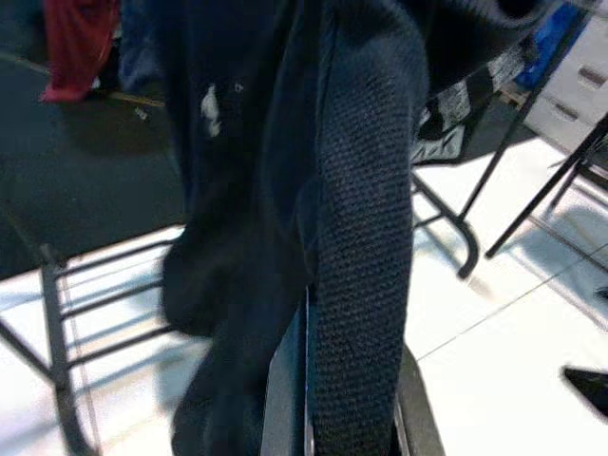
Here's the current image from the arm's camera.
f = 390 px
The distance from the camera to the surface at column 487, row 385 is 87.0 cm.
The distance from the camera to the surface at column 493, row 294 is 104.2 cm.
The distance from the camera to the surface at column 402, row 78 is 6.2 cm.
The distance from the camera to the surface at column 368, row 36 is 6.3 cm.
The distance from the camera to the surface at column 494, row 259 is 113.2 cm.
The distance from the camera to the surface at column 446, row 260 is 110.9 cm.
